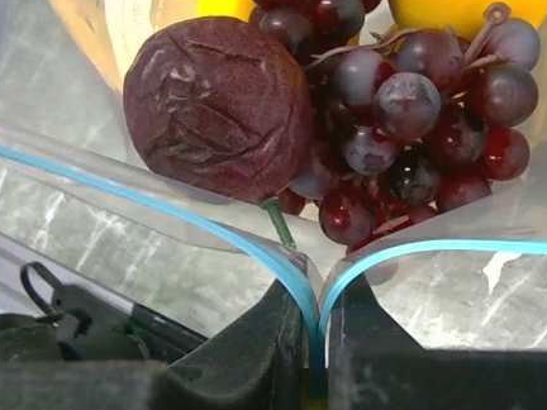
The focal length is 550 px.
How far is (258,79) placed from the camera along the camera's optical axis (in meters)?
0.149

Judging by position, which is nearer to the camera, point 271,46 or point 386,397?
point 386,397

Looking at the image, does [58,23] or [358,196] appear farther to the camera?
[58,23]

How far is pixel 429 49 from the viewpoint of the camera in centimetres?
16.4

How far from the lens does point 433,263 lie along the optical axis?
0.320 m

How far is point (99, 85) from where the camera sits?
0.490 meters

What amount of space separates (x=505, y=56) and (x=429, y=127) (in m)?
0.040

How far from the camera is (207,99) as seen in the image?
5.82 inches

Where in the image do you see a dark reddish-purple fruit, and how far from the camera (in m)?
(214, 105), 0.148 m

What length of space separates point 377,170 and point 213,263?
260 millimetres

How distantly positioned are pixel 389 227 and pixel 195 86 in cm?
7.8

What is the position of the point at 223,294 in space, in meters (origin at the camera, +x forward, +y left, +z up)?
(0.405, 0.035, -0.064)

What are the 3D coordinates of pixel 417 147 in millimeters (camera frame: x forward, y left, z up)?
(179, -48, 19)

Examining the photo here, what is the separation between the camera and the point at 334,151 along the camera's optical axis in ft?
0.577

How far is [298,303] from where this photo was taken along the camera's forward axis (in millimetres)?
108

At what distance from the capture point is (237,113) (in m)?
0.148

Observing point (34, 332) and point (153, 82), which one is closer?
point (153, 82)

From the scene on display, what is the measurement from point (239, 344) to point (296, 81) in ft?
0.286
